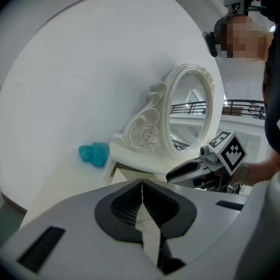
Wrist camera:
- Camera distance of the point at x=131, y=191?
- About 7.9 centimeters
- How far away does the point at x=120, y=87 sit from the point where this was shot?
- About 30.3 centimeters
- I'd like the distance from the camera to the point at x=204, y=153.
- About 17.8 centimeters
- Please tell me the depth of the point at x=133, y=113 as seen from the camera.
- About 35.0 centimeters
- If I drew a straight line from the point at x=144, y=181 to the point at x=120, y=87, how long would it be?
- About 34.9 centimeters
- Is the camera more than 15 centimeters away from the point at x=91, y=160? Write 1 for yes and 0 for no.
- 1
